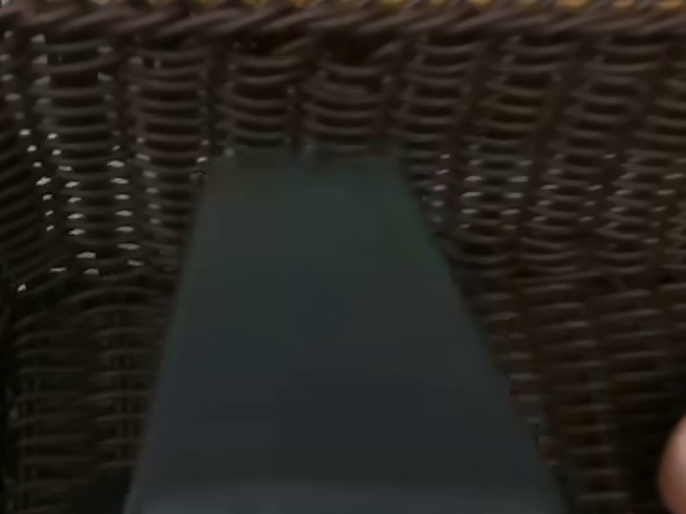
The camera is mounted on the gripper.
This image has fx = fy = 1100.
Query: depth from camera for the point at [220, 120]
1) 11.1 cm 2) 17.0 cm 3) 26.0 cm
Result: 3
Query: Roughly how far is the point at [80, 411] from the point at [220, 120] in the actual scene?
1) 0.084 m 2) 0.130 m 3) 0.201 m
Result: 1
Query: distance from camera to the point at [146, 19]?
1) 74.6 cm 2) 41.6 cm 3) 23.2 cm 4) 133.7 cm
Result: 3
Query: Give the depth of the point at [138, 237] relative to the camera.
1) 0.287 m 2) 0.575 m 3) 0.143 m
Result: 1
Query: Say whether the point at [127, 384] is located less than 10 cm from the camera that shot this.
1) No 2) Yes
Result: 1
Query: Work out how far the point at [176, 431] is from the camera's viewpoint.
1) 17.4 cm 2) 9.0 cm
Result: 2
